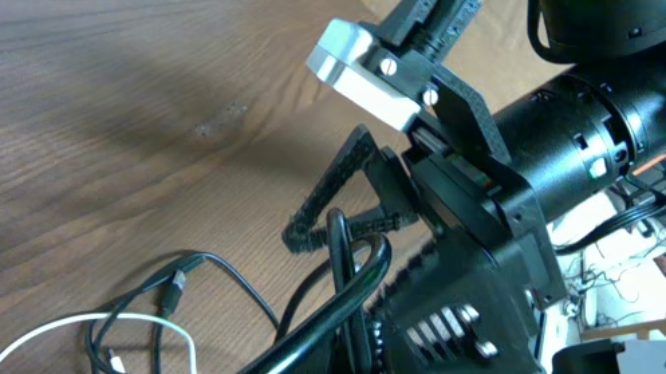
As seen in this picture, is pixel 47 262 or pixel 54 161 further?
pixel 54 161

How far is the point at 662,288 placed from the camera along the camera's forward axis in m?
2.92

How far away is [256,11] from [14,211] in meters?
0.45

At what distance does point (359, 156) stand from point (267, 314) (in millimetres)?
231

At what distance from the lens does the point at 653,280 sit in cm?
291.6

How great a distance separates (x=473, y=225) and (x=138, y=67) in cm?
44.9

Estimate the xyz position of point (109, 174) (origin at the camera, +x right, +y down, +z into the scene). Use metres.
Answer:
(-0.198, -0.011, 0.398)

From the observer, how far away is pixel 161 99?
0.47m

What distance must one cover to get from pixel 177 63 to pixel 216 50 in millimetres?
66

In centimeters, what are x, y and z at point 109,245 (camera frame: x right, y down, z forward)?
(-18.2, 4.8, 36.4)

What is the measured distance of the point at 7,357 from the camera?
0.29 m

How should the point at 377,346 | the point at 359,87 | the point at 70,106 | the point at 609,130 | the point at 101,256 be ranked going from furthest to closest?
the point at 70,106
the point at 101,256
the point at 609,130
the point at 359,87
the point at 377,346

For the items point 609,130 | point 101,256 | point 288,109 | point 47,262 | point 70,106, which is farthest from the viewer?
point 288,109

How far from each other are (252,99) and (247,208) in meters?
0.16

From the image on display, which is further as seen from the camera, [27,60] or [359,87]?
[27,60]

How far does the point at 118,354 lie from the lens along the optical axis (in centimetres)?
32.5

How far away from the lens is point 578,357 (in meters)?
0.38

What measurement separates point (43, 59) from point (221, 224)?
0.749ft

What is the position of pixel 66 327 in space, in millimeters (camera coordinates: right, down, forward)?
(-189, 100, 317)

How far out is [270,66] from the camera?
1.984 ft

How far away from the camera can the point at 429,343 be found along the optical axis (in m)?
0.15

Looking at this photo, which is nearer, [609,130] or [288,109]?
[609,130]

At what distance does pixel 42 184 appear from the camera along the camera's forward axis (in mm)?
363
